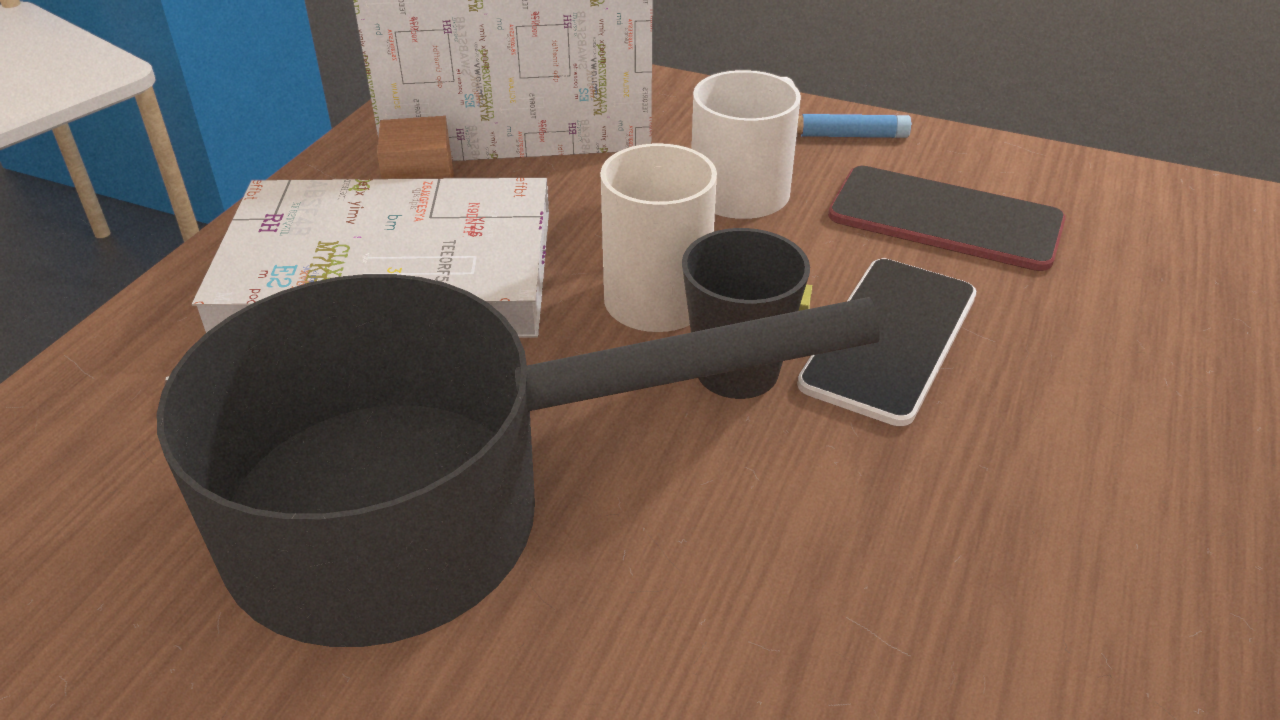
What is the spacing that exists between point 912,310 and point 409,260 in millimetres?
325

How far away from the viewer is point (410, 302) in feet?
1.880

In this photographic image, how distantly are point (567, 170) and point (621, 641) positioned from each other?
1.410 feet

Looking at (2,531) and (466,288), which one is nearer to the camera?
(2,531)

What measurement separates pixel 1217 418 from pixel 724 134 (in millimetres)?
356

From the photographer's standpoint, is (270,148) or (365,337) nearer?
(365,337)

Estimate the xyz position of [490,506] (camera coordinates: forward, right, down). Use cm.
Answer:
(49.0, -6.9, 6.7)

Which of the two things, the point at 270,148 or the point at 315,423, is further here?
the point at 270,148

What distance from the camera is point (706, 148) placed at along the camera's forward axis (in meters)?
0.754

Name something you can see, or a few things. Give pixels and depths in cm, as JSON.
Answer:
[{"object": "phone", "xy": [949, 217], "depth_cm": 76.3}, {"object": "mug", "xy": [747, 143], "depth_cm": 73.6}]

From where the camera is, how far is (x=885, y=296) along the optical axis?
694 millimetres

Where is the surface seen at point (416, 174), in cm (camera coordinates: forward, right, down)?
(76.8, -16.1, -13.4)

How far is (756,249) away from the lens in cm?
62.8

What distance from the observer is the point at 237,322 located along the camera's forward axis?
0.541m

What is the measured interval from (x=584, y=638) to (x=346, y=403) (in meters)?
0.208

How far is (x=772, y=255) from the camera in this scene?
0.625m

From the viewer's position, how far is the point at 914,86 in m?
2.549

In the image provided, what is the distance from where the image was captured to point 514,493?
511mm
